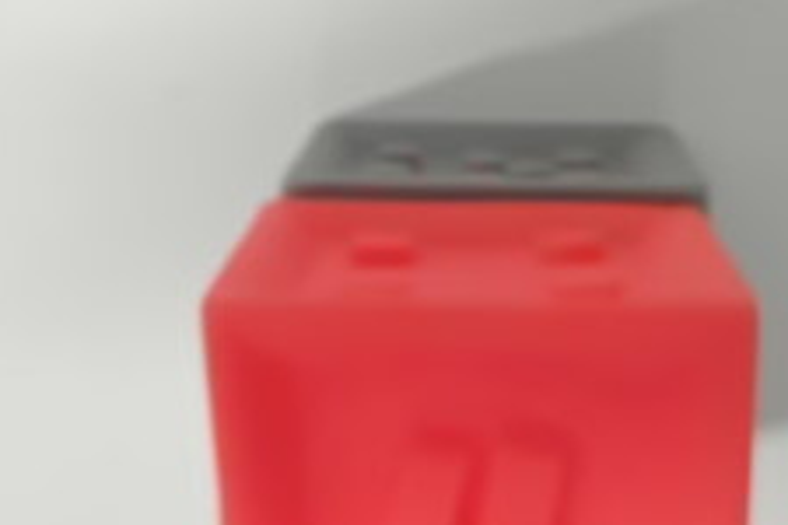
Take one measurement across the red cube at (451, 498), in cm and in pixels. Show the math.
Real span ≈ 5.2 cm
Edge pixels: (225, 498), (747, 498)
Span in the image = 747 − 225 = 522 px
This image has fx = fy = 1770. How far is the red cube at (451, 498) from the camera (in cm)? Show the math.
Depth = focal length × real span ÷ span in the image = 1770 × 5.2 ÷ 522 = 17.6 cm
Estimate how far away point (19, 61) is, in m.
0.270
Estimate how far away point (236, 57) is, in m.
0.269
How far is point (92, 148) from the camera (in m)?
0.274
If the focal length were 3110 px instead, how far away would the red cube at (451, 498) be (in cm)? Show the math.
Depth = focal length × real span ÷ span in the image = 3110 × 5.2 ÷ 522 = 31.0 cm
